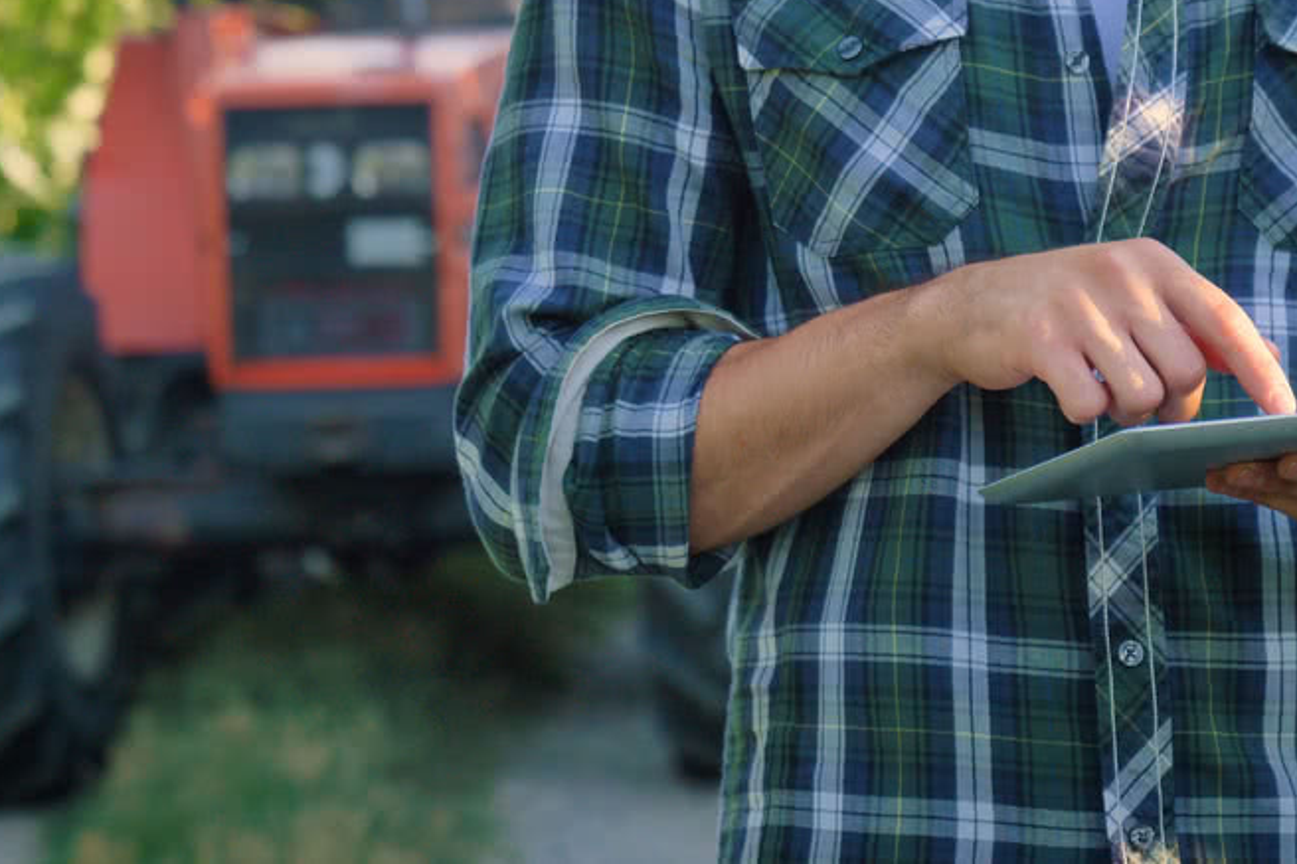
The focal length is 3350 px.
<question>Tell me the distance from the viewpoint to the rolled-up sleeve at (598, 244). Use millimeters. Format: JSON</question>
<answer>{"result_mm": 1507}</answer>
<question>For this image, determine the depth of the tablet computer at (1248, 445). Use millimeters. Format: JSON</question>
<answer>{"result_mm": 1298}</answer>
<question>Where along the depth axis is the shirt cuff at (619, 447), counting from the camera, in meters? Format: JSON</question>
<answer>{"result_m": 1.466}</answer>
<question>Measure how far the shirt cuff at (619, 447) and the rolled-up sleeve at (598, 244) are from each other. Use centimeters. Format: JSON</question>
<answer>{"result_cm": 9.9}</answer>
